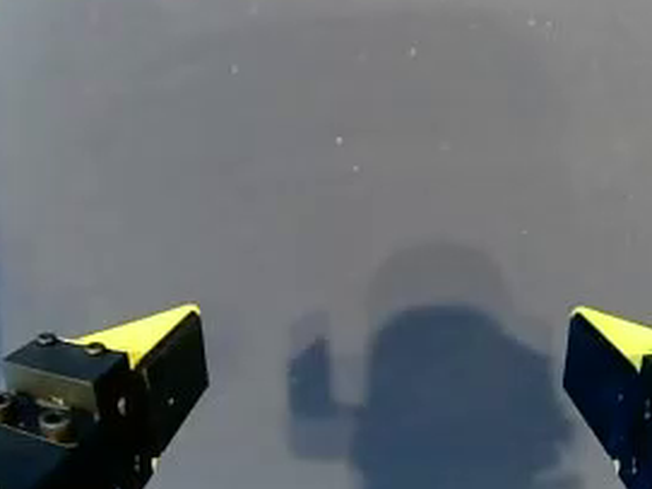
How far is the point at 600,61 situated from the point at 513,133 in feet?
0.22

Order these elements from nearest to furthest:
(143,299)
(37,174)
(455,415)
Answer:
1. (455,415)
2. (143,299)
3. (37,174)

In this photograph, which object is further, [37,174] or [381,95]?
[37,174]

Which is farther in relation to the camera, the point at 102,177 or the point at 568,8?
the point at 102,177

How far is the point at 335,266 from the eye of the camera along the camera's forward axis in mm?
254

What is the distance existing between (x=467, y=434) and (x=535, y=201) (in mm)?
121

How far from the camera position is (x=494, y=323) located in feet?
0.77

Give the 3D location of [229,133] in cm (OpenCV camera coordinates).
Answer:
(-5.4, -6.0, 27.4)

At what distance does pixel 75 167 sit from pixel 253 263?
13.9 cm

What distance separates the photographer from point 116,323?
27.9 cm

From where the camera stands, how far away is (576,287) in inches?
8.91

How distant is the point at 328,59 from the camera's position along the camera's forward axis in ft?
0.87

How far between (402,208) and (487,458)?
0.442 ft

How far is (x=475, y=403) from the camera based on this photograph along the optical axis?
0.23 metres

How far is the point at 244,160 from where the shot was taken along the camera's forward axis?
0.27m

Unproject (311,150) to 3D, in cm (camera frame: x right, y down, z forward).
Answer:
(-0.8, -4.9, 26.3)

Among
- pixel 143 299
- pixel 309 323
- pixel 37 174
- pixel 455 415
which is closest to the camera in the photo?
pixel 455 415

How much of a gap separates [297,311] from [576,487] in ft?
0.56

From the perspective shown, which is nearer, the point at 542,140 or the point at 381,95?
the point at 542,140

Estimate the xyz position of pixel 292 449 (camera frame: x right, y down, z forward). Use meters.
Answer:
(-0.020, 0.108, 0.250)

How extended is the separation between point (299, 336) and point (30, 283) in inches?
7.36

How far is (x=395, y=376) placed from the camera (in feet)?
0.80

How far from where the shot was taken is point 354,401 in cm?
24.6
